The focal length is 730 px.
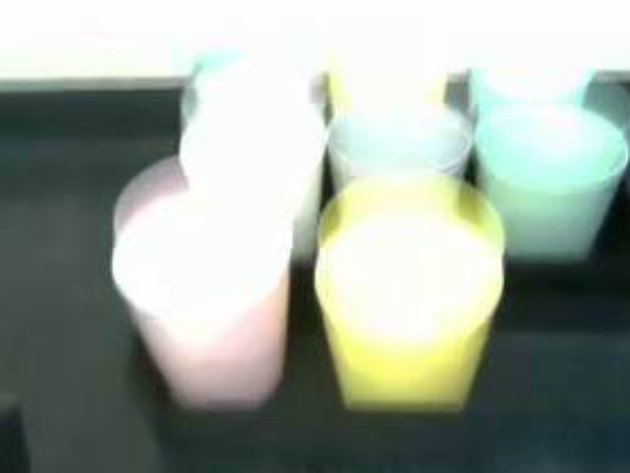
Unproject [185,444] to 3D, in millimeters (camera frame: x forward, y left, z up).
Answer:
(336, 59, -95)

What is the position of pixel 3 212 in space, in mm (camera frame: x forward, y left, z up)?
(456, 193, 15)

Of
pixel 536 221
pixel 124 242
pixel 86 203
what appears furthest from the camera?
pixel 86 203

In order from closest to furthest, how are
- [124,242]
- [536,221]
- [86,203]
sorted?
[124,242] → [536,221] → [86,203]

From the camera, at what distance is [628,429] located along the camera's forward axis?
331 mm

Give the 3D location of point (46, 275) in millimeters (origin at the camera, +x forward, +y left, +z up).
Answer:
(416, 151, -22)

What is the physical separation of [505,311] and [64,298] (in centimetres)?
23.7

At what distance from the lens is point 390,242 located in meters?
0.31

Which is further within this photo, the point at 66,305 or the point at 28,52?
the point at 28,52

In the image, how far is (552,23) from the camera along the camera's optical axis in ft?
1.55

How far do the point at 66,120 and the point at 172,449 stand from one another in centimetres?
27.2

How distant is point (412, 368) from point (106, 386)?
15.7 cm

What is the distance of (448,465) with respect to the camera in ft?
1.07

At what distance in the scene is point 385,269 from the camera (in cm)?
30.4

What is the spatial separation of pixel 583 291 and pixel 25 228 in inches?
12.66

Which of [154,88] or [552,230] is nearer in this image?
[552,230]

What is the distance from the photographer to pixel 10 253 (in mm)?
430

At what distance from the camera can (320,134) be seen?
14.79 inches

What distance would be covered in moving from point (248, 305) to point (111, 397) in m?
0.11

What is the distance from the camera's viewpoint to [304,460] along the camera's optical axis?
1.087ft

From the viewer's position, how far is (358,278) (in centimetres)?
29.9

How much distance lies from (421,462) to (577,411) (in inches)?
3.08
